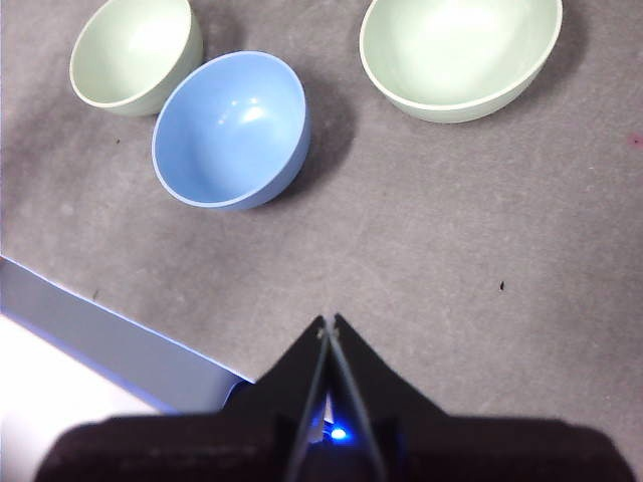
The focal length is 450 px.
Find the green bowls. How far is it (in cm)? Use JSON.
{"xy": [136, 52], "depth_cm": 47.9}
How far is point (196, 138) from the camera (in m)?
0.41
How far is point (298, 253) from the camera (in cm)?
36.6
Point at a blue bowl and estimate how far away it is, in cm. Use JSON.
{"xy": [229, 130], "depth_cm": 41.8}
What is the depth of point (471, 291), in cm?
31.5
